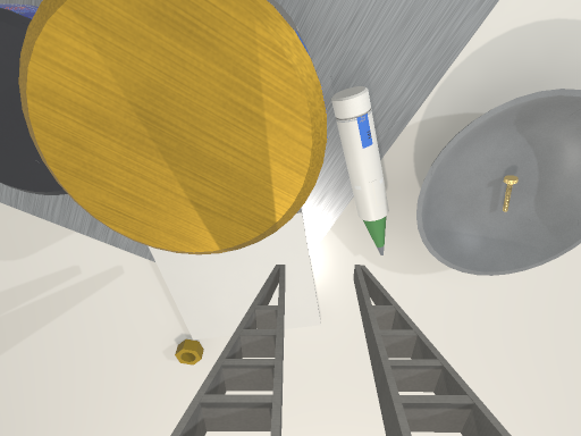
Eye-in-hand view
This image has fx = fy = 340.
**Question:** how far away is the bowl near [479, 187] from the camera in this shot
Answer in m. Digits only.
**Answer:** 0.21

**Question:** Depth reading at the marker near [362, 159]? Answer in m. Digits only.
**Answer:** 0.18

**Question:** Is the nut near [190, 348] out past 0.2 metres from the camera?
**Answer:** Yes.

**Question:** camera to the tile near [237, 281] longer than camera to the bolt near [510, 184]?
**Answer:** Yes.

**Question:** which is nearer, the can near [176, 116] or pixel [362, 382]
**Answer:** can near [176, 116]

